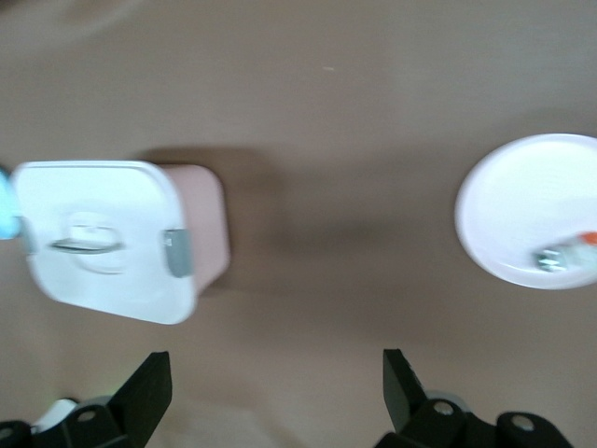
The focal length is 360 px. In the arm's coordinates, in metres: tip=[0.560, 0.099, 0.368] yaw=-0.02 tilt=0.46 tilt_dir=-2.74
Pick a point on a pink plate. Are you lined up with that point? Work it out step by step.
Pink plate: pixel (519, 210)
Spot straight below the gripper: (403, 194)
Error right in the image ≈ 0.139 m
Error up in the image ≈ -0.007 m
Image right, in the arm's axes = (cos(yaw), sin(yaw)) = (cos(-0.02), sin(-0.02)) = (1.000, -0.020)
Image up, in the arm's axes = (-sin(yaw), cos(yaw)) = (0.020, 1.000)
Move = error right × image right + error up × image up = 0.139 × (1.000, -0.020) + (-0.007) × (0.020, 1.000) = (0.139, -0.010) m
Goal = tip + move = (0.560, 0.099) + (0.139, -0.010) = (0.699, 0.089) m
Length of the move = √(0.139² + (-0.010)²) = 0.139 m
Lined up (within 0.02 m)? 0.139 ≥ 0.02, so no
